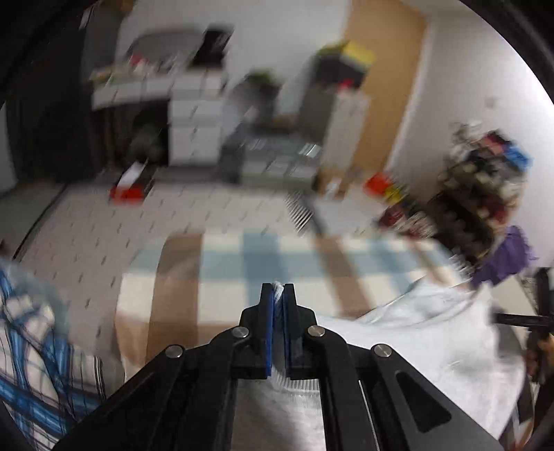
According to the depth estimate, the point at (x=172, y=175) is 1.23m from the camera.
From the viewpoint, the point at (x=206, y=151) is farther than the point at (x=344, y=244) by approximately 0.89m.
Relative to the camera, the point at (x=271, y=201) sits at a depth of 1.20m.
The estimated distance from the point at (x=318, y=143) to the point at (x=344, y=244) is 1.24m.
